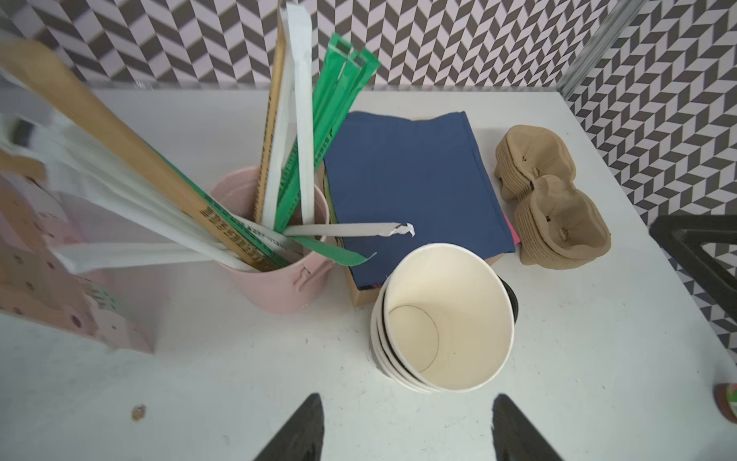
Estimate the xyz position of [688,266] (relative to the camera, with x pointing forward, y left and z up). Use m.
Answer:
(0.159, -0.216, -0.022)

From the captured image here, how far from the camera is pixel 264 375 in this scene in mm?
273

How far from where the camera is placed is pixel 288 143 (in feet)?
0.780

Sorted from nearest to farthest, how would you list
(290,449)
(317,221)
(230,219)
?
(290,449), (230,219), (317,221)

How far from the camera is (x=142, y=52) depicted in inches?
15.73

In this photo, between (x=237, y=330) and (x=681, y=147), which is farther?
(x=681, y=147)

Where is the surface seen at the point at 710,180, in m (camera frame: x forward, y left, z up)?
(0.427, -0.613, 0.089)

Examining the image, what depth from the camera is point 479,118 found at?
0.522 meters

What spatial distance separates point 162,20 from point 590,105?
80.8cm

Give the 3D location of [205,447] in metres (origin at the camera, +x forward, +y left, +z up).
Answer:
(0.242, 0.143, -0.179)

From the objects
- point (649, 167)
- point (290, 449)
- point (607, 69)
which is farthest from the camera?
point (607, 69)

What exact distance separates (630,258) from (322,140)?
0.551 m

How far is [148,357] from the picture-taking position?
0.267 m

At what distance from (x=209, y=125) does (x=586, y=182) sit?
650 millimetres

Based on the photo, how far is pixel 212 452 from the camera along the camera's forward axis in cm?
24.0

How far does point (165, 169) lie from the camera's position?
0.479ft

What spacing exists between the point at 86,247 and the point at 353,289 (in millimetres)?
196

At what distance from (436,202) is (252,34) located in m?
0.337

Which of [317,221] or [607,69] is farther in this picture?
[607,69]

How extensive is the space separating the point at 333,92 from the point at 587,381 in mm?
436

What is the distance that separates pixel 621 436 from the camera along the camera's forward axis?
29.3 centimetres

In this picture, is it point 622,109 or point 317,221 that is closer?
point 317,221

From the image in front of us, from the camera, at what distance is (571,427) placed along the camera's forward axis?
0.953 ft
